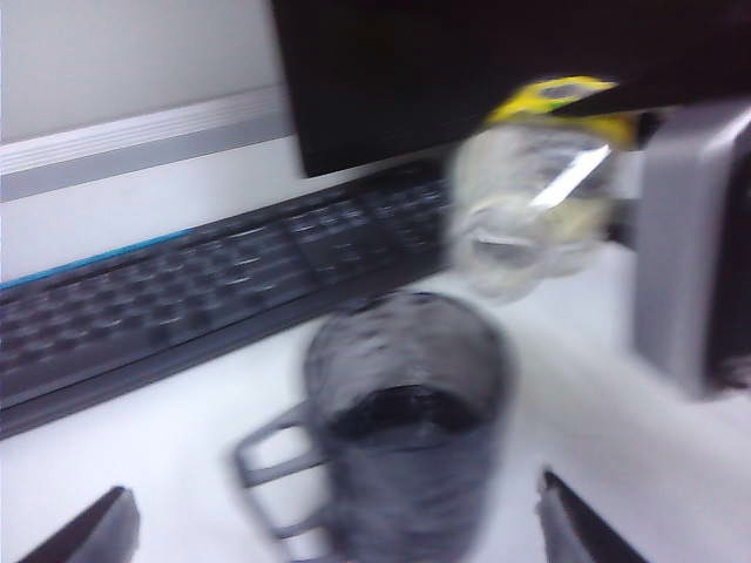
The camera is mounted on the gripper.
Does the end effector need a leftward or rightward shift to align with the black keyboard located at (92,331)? Pretty sure it's left.
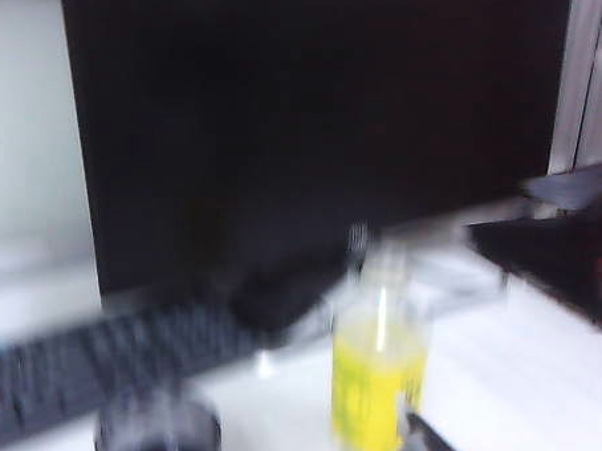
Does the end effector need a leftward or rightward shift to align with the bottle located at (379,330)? Pretty sure it's right.
